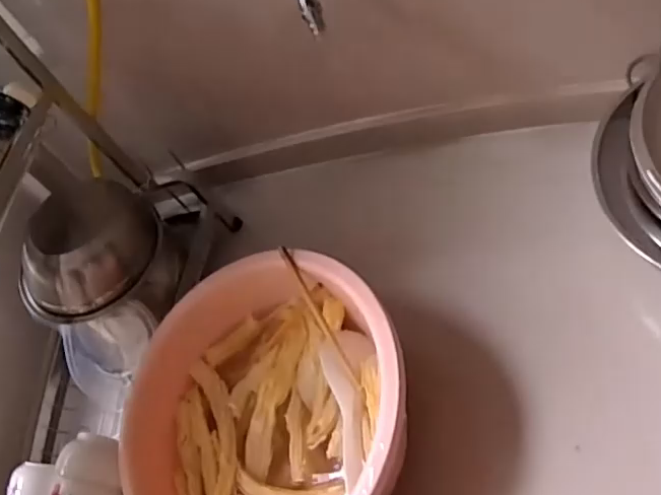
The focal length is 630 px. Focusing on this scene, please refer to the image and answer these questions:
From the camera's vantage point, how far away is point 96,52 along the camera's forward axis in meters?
0.685

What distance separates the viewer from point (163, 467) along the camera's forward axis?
64.4 centimetres

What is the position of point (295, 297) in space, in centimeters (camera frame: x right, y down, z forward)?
(-3.8, 5.2, 66.5)

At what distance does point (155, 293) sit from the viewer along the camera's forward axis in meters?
0.802

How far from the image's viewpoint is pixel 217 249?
2.954ft

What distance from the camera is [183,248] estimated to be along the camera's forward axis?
0.831m

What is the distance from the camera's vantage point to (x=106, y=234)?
0.786 meters

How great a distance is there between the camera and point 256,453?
620 mm

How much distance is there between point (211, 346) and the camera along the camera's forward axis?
72.2 centimetres

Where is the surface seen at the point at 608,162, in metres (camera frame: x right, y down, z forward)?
(0.269, -0.091, 0.573)

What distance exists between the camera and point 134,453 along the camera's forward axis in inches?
24.68
